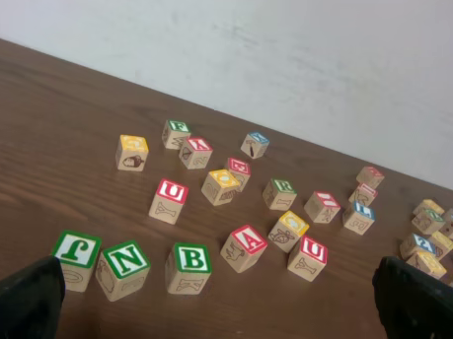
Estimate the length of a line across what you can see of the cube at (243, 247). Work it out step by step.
True size ≈ 4.2 cm
Opposite edges: (228, 263), (258, 233)
Apparent size = √((258 − 228)² + (263 − 233)²) = 42 px
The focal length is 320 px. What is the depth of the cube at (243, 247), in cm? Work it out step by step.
Depth = focal length × true size / apparent size = 320 × 4.2 / 42 = 32.0 cm
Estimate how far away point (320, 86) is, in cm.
60.7
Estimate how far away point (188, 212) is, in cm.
36.0
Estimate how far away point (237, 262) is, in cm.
31.1
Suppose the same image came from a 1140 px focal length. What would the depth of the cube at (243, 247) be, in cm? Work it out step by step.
Depth = focal length × true size / apparent size = 1140 × 4.2 / 42 = 114.0 cm
